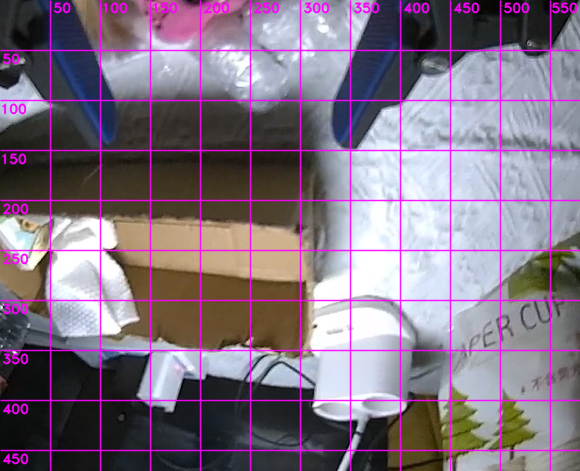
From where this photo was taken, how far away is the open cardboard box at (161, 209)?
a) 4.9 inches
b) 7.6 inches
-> b) 7.6 inches
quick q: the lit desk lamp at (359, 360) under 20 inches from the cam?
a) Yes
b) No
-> a) Yes
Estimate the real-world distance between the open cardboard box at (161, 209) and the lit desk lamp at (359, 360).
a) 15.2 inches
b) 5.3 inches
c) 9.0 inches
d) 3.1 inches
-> c) 9.0 inches
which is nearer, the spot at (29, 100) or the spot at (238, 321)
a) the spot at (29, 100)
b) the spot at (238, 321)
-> a) the spot at (29, 100)
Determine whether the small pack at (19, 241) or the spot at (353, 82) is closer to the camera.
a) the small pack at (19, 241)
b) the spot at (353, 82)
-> b) the spot at (353, 82)
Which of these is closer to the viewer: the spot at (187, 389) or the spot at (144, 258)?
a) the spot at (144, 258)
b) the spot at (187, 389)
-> a) the spot at (144, 258)
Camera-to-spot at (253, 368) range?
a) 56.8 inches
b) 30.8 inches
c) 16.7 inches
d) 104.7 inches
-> c) 16.7 inches
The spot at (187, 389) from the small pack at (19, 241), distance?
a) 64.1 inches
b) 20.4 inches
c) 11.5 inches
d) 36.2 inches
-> c) 11.5 inches
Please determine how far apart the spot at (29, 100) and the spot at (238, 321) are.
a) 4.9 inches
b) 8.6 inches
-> b) 8.6 inches
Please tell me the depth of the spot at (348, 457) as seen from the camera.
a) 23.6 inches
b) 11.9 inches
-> b) 11.9 inches
